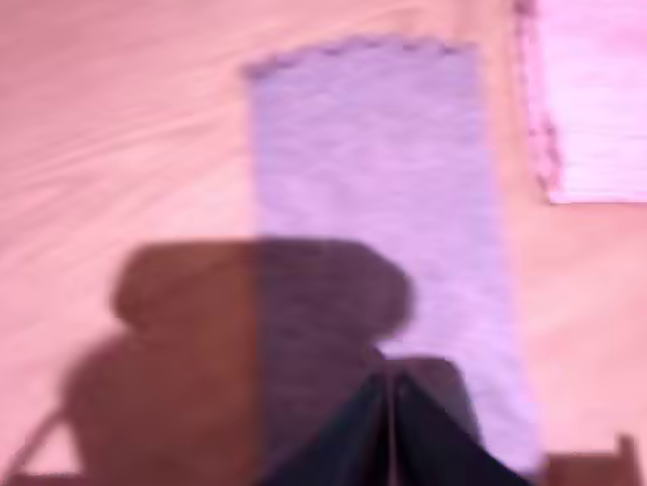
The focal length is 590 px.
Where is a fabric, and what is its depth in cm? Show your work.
Location: (374, 159)
Edge pixels: (268, 271), (503, 250)
Size in the image = √((503 - 268)² + (271 - 250)²) = 236 px
Actual size ≈ 7.8 cm
Distance from the camera = focal length · actual size / size in the image = 590 · 7.8 / 236 = 19.5 cm
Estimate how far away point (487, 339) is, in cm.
18.8
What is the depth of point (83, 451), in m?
0.174
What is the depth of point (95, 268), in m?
0.192
